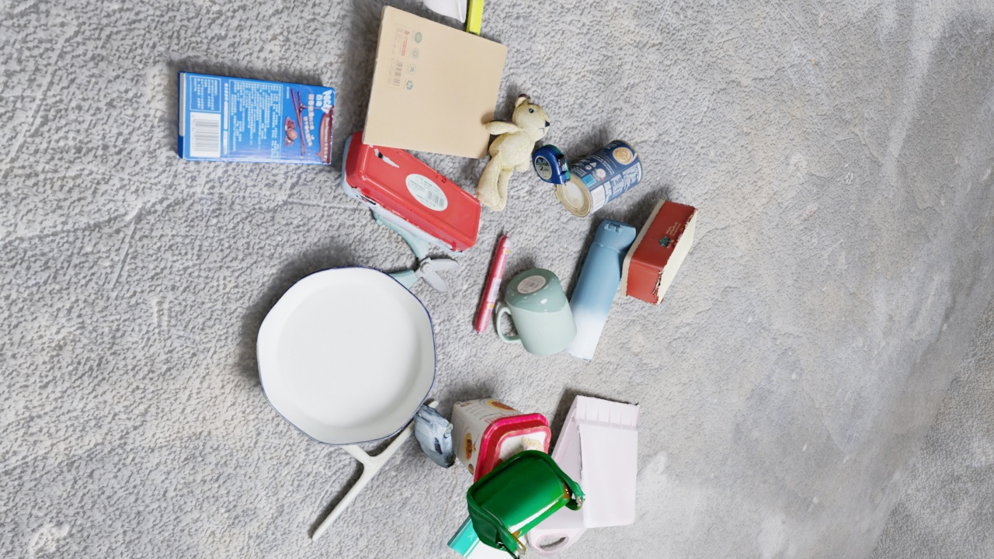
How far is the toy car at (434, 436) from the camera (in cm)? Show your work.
Edges: (432, 407), (437, 464)
Real span across the view ≈ 7.9 cm
Span in the image = √((437 − 432)² + (464 − 407)²) = 57 px
Focal length ≈ 710 px
Distance from the camera = focal length × real span ÷ span in the image = 710 × 7.9 ÷ 57 = 98.4 cm
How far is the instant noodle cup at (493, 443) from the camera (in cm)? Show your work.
Edges: (452, 438), (551, 438)
Real span across the view ≈ 14.3 cm
Span in the image = 551 − 452 = 99 px
Distance from the camera = focal length × real span ÷ span in the image = 710 × 14.3 ÷ 99 = 102.6 cm
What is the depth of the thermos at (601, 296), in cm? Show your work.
Edges: (619, 221), (570, 355)
Real span across the view ≈ 22.1 cm
Span in the image = √((619 − 570)² + (355 − 221)²) = 143 px
Distance from the camera = focal length × real span ÷ span in the image = 710 × 22.1 ÷ 143 = 109.7 cm
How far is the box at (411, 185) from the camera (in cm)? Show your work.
Edges: (343, 152), (476, 238)
Real span across the view ≈ 19.1 cm
Span in the image = √((476 − 343)² + (238 − 152)²) = 158 px
Distance from the camera = focal length × real span ÷ span in the image = 710 × 19.1 ÷ 158 = 85.8 cm
